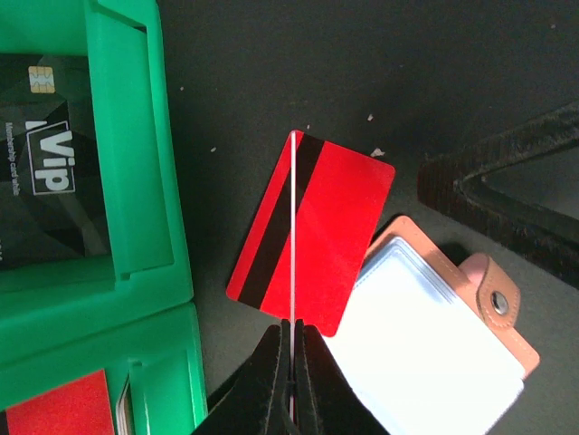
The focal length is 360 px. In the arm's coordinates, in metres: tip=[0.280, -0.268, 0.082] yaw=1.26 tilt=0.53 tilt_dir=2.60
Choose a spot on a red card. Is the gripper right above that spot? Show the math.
Red card: at (342, 186)
Where the gripper would land: (274, 301)
Offset right in the image ≈ 0.032 m
Offset up in the image ≈ 0.053 m
Image right, in the arm's axes = (cos(yaw), sin(yaw)) = (cos(1.26), sin(1.26)) = (0.306, 0.952)
Image up, in the arm's axes = (-sin(yaw), cos(yaw)) = (-0.952, 0.306)
Move = offset right * image right + offset up * image up = 0.032 * (0.306, 0.952) + 0.053 * (-0.952, 0.306) = (-0.041, 0.047) m
Goal = tip + move = (0.280, -0.268) + (-0.041, 0.047) = (0.239, -0.221) m
Distance to move = sqrt((-0.041)^2 + 0.047^2) = 0.062 m
Lined up (within 0.02 m)? 0.062 >= 0.02, so no
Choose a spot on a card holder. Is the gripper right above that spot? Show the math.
Card holder: at (489, 305)
Where the gripper would land: (274, 301)
Offset right in the image ≈ 0.089 m
Offset up in the image ≈ 0.001 m
Image right, in the arm's axes = (cos(yaw), sin(yaw)) = (cos(1.26), sin(1.26)) = (0.306, 0.952)
Image up, in the arm's axes = (-sin(yaw), cos(yaw)) = (-0.952, 0.306)
Move = offset right * image right + offset up * image up = 0.089 * (0.306, 0.952) + 0.001 * (-0.952, 0.306) = (0.026, 0.085) m
Goal = tip + move = (0.280, -0.268) + (0.026, 0.085) = (0.306, -0.183) m
Distance to move = sqrt(0.026^2 + 0.085^2) = 0.089 m
Lined up (within 0.02 m)? 0.089 >= 0.02, so no
